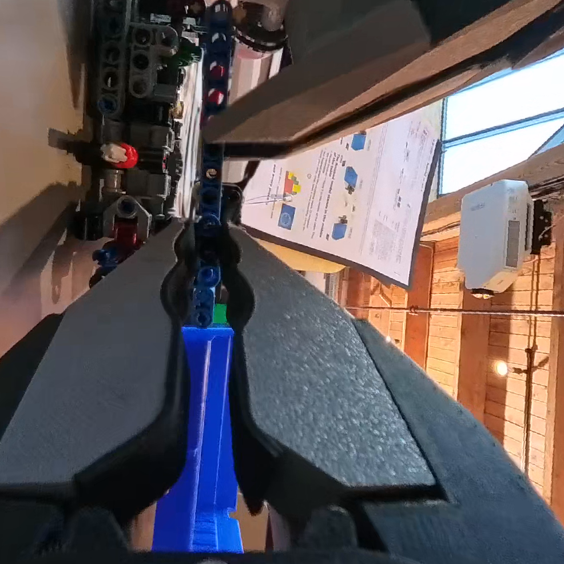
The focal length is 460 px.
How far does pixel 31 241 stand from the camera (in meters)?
0.108

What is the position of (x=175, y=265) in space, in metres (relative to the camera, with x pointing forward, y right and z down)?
(0.108, -0.026, -0.004)

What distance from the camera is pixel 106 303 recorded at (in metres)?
0.094

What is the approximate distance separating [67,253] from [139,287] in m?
0.053

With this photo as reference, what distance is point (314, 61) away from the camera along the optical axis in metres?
0.127

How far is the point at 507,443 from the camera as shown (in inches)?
173.64

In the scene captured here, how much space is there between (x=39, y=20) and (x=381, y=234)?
69.3 cm

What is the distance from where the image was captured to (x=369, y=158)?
705 mm

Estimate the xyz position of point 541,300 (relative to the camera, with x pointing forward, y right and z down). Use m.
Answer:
(4.222, 2.081, 0.143)

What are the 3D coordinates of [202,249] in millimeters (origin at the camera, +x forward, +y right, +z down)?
(138, -25, -10)

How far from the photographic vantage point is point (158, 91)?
148 mm

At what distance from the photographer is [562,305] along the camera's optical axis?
358.9 centimetres

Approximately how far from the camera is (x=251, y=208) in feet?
1.901

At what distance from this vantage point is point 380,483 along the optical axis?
0.068m
